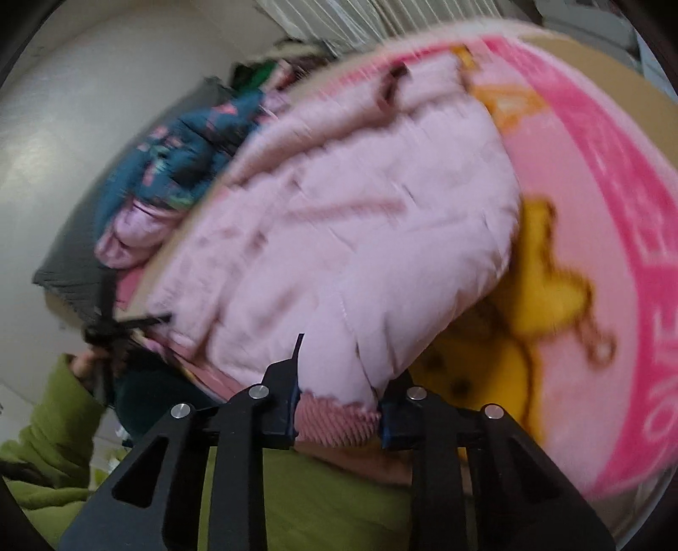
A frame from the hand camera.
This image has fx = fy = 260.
**Question:** Between point (271, 390) and point (480, 477), what's closest to the camera?
**Answer:** point (480, 477)

**Question:** I'm trying to figure out if point (401, 60) or point (540, 238) is closer to the camera. Which?
**Answer:** point (540, 238)

**Question:** What distance is point (387, 442) from the camera at?
**Answer:** approximately 0.066m

**Question:** Which of point (143, 210) and point (184, 85) is the camera farther from?
**Answer:** point (184, 85)

**Question:** If you stretched a string from point (401, 60) straight to point (271, 390), how long would it be?
**Answer:** approximately 0.792m

